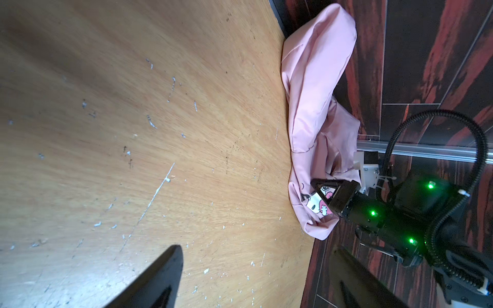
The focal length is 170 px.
To point right at the jacket at column 314, row 80, I need to shift 11.1 cm right and 6.5 cm up.
The gripper's remaining advance to be level with the jacket at column 314, row 80 is 26.6 cm.
